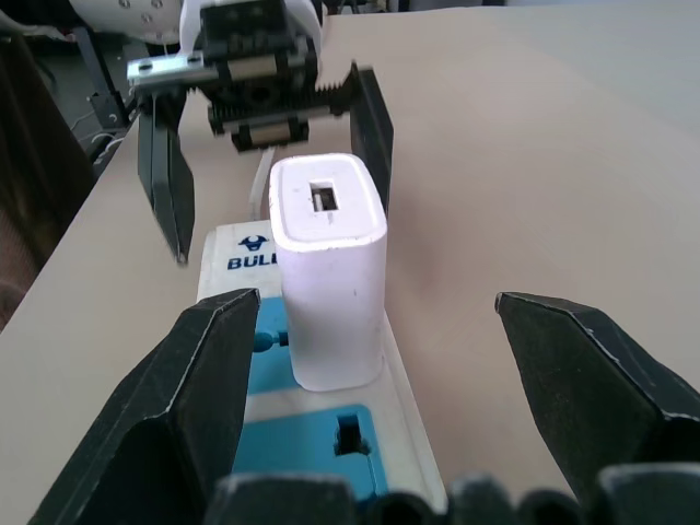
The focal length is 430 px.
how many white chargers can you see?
there's just one white charger.
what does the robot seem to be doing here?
it seems to be plugging a charger into a power strip or pulling it out.
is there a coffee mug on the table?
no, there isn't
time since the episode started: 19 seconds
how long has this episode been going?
19 seconds
Camera-to-white charger seen at column 325, row 269 range in inches? Reply in plain English.
Maybe 3.5 inches.
Could you figure out which of point column 90, row 226 and point column 246, row 371 is farther away? Reply in plain English.
I'd go with point column 90, row 226.
Guess how far point column 324, row 466 is from the lens. Measure in inches. Reply in plain English.
It's roughly 3.6 inches from the lens.
